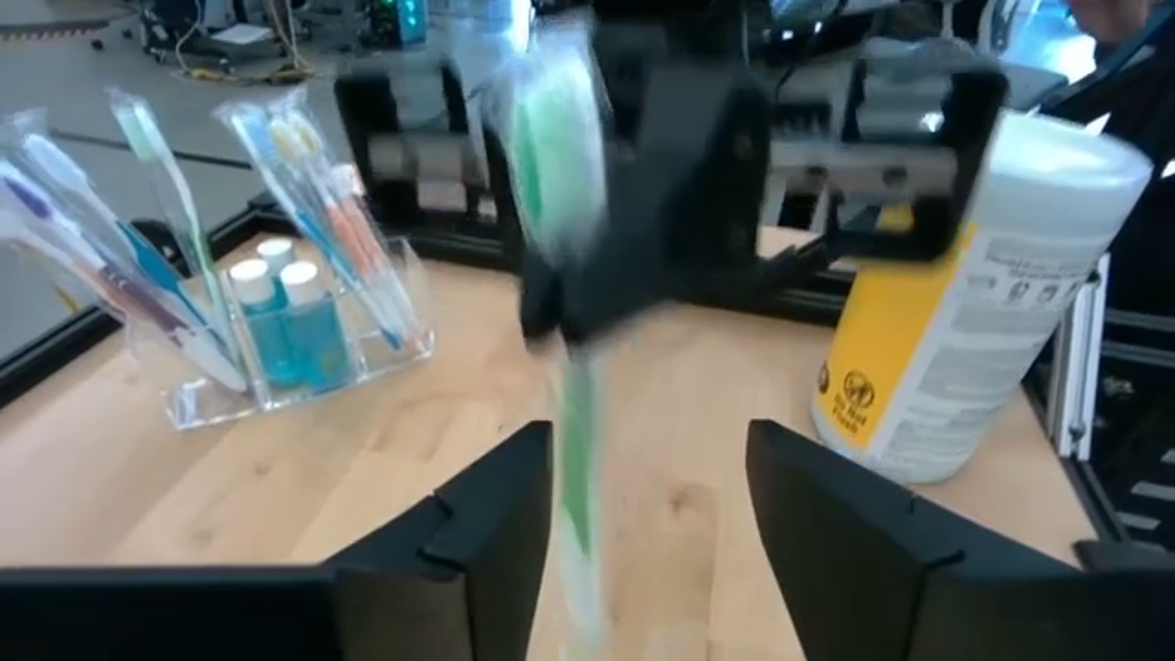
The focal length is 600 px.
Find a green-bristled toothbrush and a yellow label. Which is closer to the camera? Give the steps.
Green-bristled toothbrush: pixel (560, 219), depth ≈ 11.8 cm
Yellow label: pixel (895, 296), depth ≈ 33.4 cm
Comparison: 11.8 < 33.4
Closer: green-bristled toothbrush
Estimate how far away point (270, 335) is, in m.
0.393
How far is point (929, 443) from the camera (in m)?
0.365
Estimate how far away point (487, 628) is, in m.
0.066
